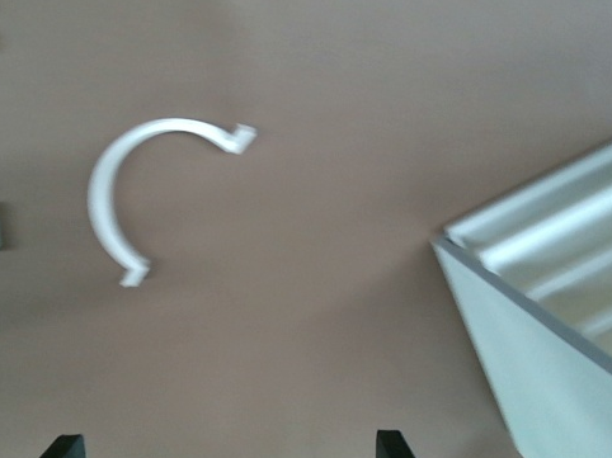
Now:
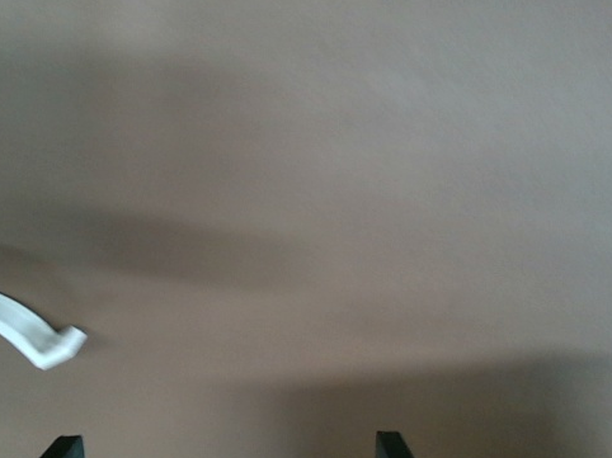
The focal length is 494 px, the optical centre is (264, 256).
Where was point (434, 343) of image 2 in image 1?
[475, 49]
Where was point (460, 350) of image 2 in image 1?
[494, 49]
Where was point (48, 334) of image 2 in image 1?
[228, 135]
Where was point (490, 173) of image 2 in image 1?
out of view
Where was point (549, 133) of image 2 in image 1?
out of view
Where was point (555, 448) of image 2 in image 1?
[585, 102]
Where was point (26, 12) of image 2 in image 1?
out of view
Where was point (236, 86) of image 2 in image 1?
out of view
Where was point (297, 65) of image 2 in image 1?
out of view
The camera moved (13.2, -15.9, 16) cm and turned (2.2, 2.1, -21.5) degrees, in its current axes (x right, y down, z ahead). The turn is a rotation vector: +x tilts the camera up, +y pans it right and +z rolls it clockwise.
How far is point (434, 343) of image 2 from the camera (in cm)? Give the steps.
Match in image 1: (475, 49)
Lens distortion: small
Corrected for the turn = (475, 49) rotated by (-2.2, -2.1, 21.5) degrees = (508, 159)
Parallax in y = 159 - 343 = -184 px
Pixels from centre = 159 - 256 = -97 px
Depth = (focal length * move down - pixels from centre * move ahead) / parallax = (494 * (-15.9) - (-97) * 16) / (-184) = (-7854.6 - (-1552)) / (-184) = -6302.6 / (-184) = 34.3 cm
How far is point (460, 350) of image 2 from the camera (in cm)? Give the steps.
Match in image 1: (494, 49)
Lens distortion: small
Corrected for the turn = (494, 49) rotated by (-2.2, -2.1, 21.5) degrees = (524, 166)
Parallax in y = 166 - 350 = -184 px
Pixels from centre = 166 - 256 = -90 px
Depth = (focal length * move down - pixels from centre * move ahead) / parallax = (494 * (-15.9) - (-90) * 16) / (-184) = (-7854.6 - (-1440)) / (-184) = -6414.6 / (-184) = 34.9 cm
